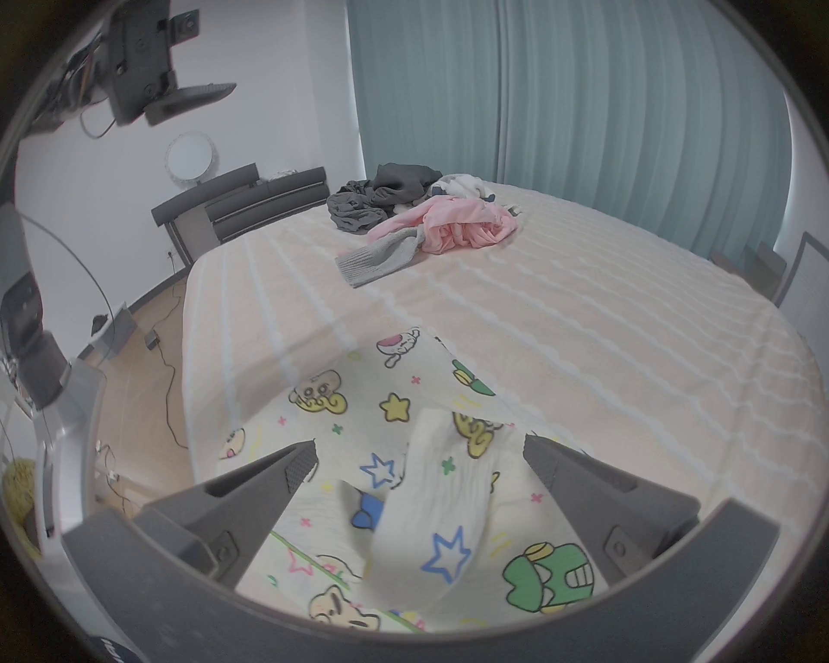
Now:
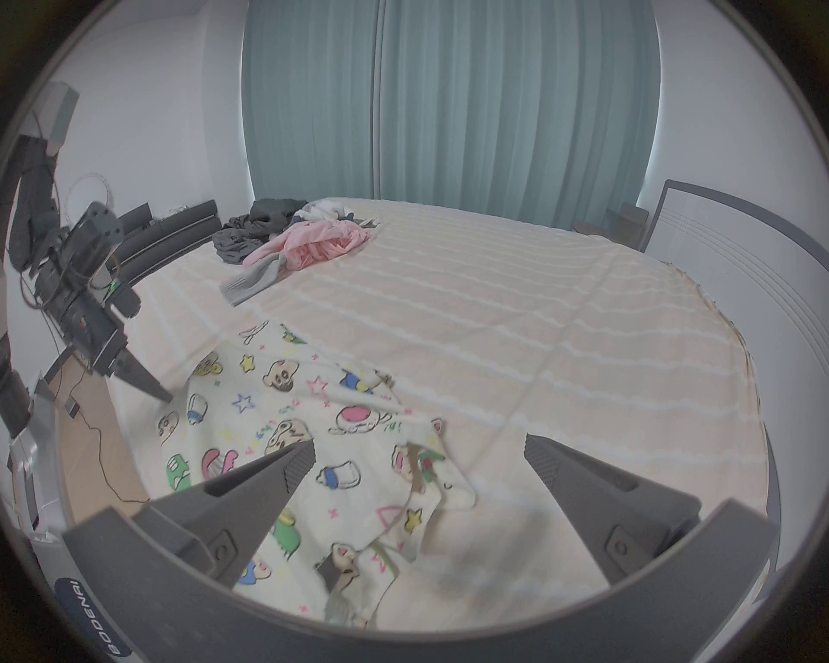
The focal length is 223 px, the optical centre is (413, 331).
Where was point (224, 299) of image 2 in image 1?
[341, 276]
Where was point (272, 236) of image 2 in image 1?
[401, 207]
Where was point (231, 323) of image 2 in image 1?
[351, 313]
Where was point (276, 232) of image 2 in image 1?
[406, 203]
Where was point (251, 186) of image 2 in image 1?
[362, 158]
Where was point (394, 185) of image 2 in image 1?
[520, 173]
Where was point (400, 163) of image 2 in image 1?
[529, 149]
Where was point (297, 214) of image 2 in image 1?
[436, 185]
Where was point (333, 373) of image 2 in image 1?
hidden
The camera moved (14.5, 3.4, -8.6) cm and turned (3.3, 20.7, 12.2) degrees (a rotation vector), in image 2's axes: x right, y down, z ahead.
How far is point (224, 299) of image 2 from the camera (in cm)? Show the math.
Same point in image 1: (341, 276)
Lens distortion: too large to triangulate
Estimated depth: about 39.9 cm
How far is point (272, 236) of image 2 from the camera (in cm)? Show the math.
Same point in image 1: (401, 207)
Lens distortion: too large to triangulate
Estimated depth: about 58.1 cm
